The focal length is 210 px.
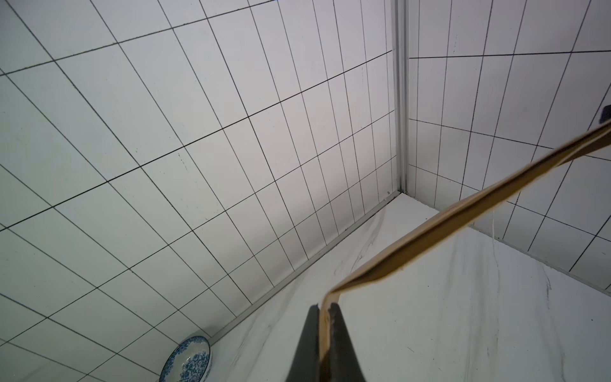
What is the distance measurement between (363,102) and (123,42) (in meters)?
0.50

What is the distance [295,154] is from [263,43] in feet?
0.74

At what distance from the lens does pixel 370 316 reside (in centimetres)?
52.0

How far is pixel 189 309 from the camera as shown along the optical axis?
0.54m

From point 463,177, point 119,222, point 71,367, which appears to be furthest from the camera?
point 463,177

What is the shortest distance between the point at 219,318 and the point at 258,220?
297 millimetres

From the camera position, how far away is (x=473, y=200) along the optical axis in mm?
127

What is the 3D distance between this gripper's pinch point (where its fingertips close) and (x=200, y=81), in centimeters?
42.0

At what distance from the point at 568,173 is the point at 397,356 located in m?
0.50

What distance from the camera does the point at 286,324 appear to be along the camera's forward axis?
552mm

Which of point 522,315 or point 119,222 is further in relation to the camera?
point 522,315

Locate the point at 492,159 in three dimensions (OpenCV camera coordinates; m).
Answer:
(0.450, -0.079, 0.547)

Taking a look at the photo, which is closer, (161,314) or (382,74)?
(161,314)

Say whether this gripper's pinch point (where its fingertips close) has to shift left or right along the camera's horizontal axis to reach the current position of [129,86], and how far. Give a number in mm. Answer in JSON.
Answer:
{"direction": "left", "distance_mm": 290}

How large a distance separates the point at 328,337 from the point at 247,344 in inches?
22.89

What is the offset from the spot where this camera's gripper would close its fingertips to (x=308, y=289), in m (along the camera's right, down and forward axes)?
(-0.021, 0.210, 0.513)

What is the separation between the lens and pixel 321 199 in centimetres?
65.0

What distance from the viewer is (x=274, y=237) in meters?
0.60

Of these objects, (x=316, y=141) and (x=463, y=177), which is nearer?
(x=316, y=141)

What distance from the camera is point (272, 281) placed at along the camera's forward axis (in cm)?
66.6

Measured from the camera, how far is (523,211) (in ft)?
1.80

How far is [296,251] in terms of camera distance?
67.4 centimetres

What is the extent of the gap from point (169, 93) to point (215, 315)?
531 millimetres

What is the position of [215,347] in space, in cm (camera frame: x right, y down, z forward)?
(-25.9, 37.3, 54.8)

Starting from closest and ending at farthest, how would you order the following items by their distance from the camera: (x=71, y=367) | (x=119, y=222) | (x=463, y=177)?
(x=119, y=222) → (x=71, y=367) → (x=463, y=177)

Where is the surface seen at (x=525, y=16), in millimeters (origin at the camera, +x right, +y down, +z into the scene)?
(374, -296, 382)

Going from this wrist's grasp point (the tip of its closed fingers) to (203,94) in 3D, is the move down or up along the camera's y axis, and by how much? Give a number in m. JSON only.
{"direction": "up", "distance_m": 0.217}
